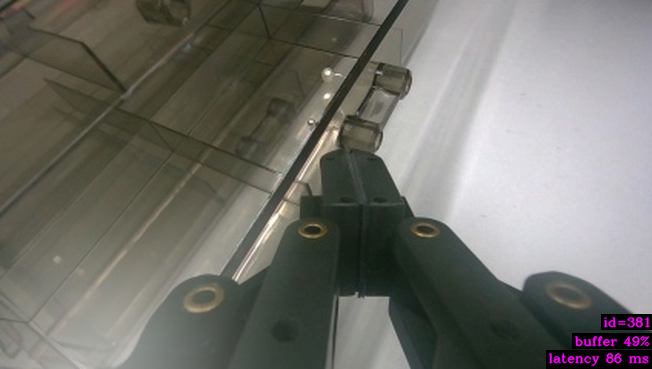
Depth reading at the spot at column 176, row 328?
5 centimetres
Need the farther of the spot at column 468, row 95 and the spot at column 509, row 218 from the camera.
the spot at column 468, row 95
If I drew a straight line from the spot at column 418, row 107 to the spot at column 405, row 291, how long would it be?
12 centimetres
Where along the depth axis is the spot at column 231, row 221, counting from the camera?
15 centimetres
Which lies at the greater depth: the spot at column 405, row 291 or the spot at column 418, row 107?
the spot at column 418, row 107
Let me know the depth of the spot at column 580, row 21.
18 centimetres
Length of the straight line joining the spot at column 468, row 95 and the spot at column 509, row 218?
7 centimetres
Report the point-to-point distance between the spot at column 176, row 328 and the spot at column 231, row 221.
10 centimetres
